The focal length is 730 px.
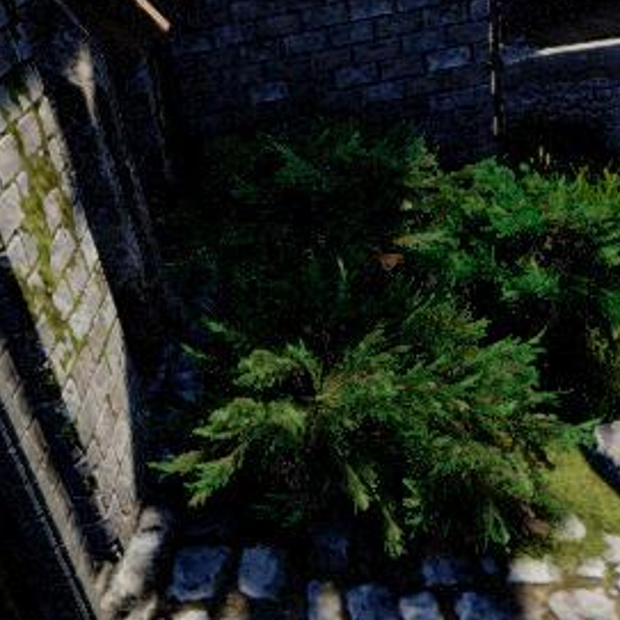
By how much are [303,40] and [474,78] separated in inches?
60.7

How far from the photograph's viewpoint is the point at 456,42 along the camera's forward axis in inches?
248

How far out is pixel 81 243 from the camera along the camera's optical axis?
144 inches

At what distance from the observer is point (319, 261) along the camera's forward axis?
504 centimetres

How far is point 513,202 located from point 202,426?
11.0ft

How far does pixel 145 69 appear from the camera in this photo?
5.40 meters

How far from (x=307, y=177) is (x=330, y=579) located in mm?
2632

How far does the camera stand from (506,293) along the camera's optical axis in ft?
16.6

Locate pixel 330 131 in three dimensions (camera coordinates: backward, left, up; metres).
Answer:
(-5.89, -0.14, 1.47)

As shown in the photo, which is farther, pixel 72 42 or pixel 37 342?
pixel 72 42

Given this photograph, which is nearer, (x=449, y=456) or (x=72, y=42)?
(x=449, y=456)

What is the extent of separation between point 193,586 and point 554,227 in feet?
12.5

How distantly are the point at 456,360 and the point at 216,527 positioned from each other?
1788 mm

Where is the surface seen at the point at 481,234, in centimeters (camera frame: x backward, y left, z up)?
(-599, -132, 63)

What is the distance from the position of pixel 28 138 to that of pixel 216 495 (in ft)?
7.38

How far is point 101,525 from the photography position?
360 centimetres

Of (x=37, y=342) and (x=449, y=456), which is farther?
(x=449, y=456)

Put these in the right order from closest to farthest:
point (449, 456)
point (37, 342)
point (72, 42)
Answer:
point (37, 342)
point (449, 456)
point (72, 42)

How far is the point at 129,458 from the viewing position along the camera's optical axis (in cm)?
402

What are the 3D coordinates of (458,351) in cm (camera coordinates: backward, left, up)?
(-467, -87, -22)

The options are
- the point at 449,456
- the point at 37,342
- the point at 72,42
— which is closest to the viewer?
the point at 37,342

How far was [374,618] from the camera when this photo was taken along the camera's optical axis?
3679 mm

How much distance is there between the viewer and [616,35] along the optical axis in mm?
20702
